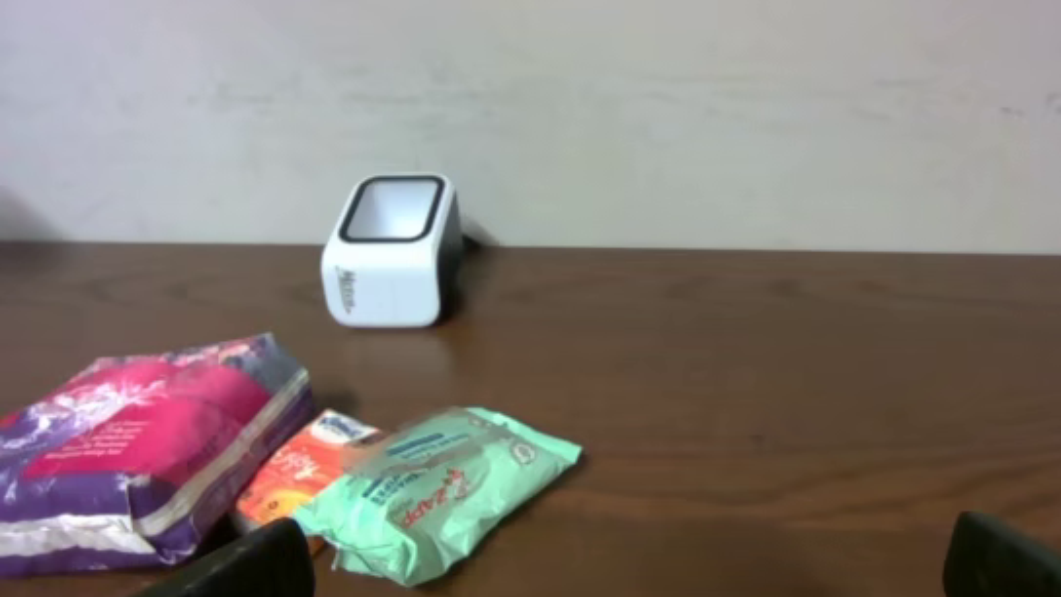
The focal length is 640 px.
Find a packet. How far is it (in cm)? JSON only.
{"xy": [301, 469], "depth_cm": 31.5}
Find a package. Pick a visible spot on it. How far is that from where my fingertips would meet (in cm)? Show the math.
Where the fingertips would meet: at (617, 579), depth ≈ 9.5 cm
Package: at (435, 482), depth ≈ 29.7 cm
Forward = object depth − fingertip depth = 29.7 − 9.5 = 20.2 cm
Right of the fingertips ≈ -8.6 cm
Down from the fingertips ≈ 2.9 cm
Distance = √(forward² + right² + down²) = √(20.2² + (-8.6)² + 2.9²) = 22.1 cm
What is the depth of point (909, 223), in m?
0.571
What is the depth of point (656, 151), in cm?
55.4
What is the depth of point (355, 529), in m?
0.274
